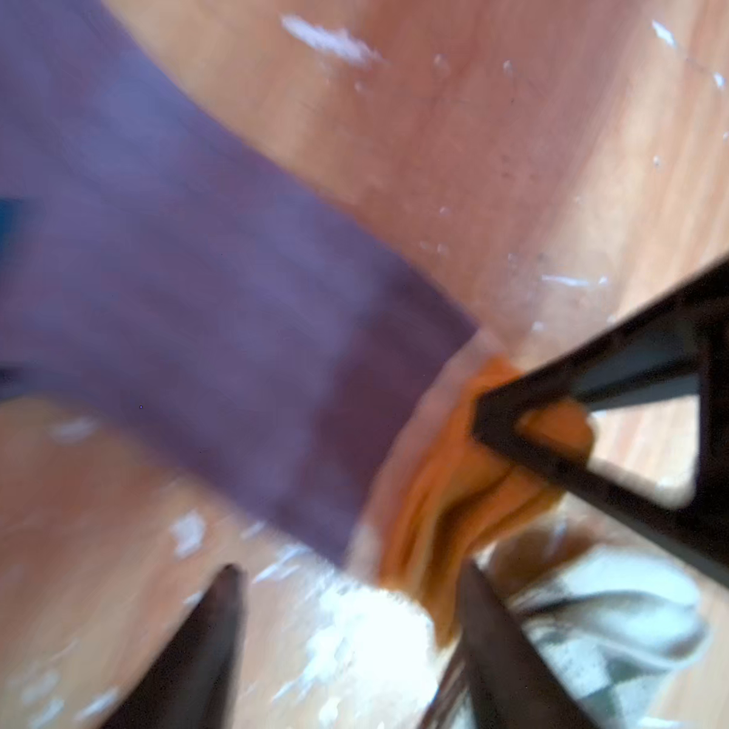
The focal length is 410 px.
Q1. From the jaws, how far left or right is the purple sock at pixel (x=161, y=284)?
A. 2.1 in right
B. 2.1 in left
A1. B.

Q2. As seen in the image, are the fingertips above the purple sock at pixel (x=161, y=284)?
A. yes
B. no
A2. B.

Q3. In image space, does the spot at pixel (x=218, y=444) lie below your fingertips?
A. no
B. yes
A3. A.

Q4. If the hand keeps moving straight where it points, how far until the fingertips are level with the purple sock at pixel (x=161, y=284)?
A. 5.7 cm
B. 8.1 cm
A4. A.

